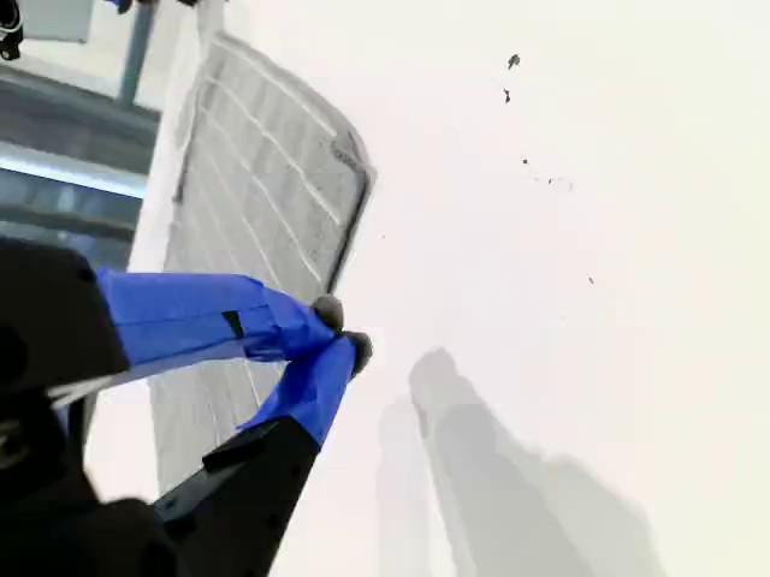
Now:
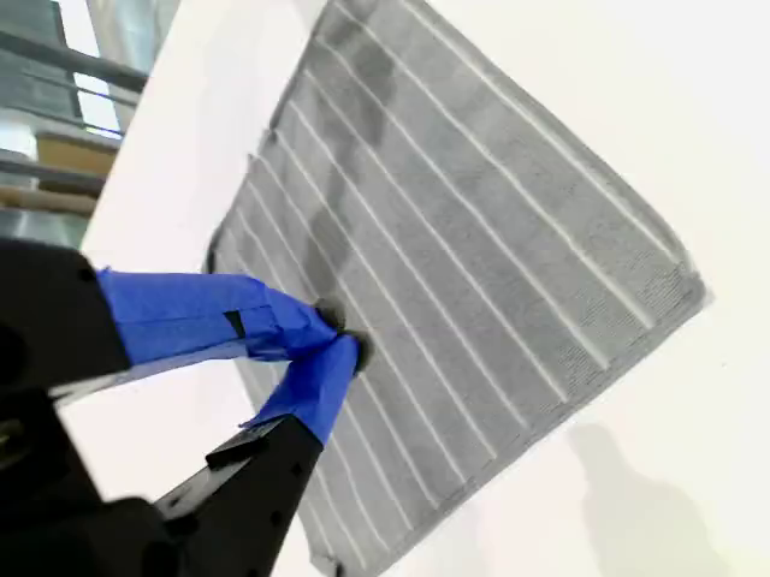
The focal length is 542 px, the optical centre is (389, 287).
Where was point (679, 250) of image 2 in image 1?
[358, 143]
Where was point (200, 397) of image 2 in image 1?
[135, 473]
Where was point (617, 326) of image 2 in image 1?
[330, 239]
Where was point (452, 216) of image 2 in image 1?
[254, 204]
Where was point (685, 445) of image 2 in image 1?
[370, 333]
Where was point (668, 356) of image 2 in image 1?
[357, 247]
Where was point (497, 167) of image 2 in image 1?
[274, 145]
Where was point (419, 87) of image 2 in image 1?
[241, 110]
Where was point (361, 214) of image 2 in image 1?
[213, 237]
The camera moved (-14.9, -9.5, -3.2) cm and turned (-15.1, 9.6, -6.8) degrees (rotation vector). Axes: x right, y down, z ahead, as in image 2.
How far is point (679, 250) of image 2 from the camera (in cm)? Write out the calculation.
Same point in image 1: (358, 143)
Lens distortion: small
Without the rotation = (358, 143) rotated by (15.1, -9.6, 6.8) degrees = (285, -40)
Disparity in x = 285 - 679 = -394 px
Pixels from centre = 285 - 389 = -104 px
Depth = (focal length * move right - pixels from centre * move ahead) / disparity = (542 * (-14.9) - (-104) * (-3.2)) / (-394) = (-8075.8 - 332.8) / (-394) = -8408.6 / (-394) = 21.3 cm
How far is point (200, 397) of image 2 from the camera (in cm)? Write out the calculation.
Same point in image 1: (135, 473)
Lens distortion: small
Without the rotation = (135, 473) rotated by (15.1, -9.6, 6.8) degrees = (16, 296)
Disparity in x = 16 - 200 = -184 px
Pixels from centre = 16 - 389 = -373 px
Depth = (focal length * move right - pixels from centre * move ahead) / disparity = (542 * (-14.9) - (-373) * (-3.2)) / (-184) = (-8075.8 - 1193.6) / (-184) = -9269.4 / (-184) = 50.4 cm
